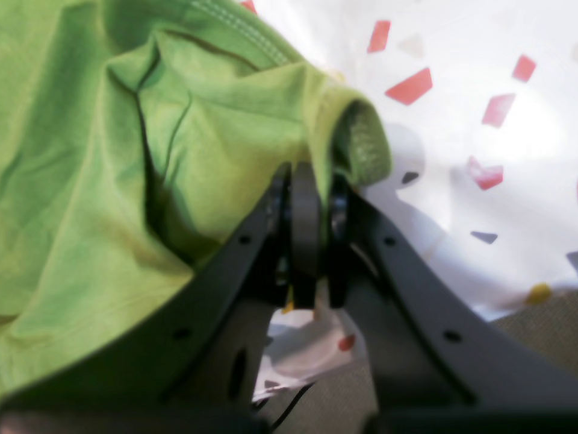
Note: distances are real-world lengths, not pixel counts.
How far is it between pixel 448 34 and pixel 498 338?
0.090m

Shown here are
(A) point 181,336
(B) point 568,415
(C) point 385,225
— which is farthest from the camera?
(C) point 385,225

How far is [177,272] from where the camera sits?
13.3cm

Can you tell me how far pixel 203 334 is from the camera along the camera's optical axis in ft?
0.195

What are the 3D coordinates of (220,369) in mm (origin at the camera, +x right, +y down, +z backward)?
(-13, 29, -63)

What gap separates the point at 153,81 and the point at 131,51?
0.012 metres

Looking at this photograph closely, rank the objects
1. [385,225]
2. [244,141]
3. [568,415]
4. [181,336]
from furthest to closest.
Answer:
1. [244,141]
2. [385,225]
3. [181,336]
4. [568,415]

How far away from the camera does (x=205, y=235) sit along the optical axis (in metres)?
0.132

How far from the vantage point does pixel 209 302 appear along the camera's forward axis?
0.220 ft

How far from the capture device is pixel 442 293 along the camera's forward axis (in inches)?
2.60

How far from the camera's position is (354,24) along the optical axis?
0.108 meters

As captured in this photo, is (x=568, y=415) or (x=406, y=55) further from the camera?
(x=406, y=55)

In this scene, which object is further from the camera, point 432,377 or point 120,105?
point 120,105

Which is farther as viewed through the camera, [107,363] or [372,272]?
[372,272]

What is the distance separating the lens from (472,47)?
0.319 ft

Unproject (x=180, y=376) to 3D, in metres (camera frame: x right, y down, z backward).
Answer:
(-0.016, 0.024, -0.051)

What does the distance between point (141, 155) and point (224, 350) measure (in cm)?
9.2

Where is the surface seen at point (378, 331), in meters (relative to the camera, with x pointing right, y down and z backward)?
(0.022, 0.028, -0.078)

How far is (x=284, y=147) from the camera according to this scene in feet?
0.383

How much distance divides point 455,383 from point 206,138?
108 mm

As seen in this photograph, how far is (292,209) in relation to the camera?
0.091 m

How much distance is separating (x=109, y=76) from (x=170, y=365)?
4.53 inches

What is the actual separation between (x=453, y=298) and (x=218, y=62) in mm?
104
